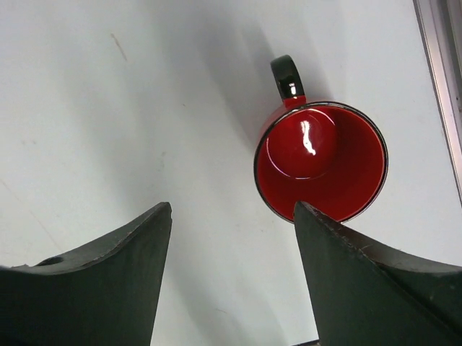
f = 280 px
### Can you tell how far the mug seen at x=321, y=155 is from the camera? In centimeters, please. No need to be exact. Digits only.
26

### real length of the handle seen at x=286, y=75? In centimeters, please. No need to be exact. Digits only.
3

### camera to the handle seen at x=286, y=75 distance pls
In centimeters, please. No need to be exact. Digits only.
19

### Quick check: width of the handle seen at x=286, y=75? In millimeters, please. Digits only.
16

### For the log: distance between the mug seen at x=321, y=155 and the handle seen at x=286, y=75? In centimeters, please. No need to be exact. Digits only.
10

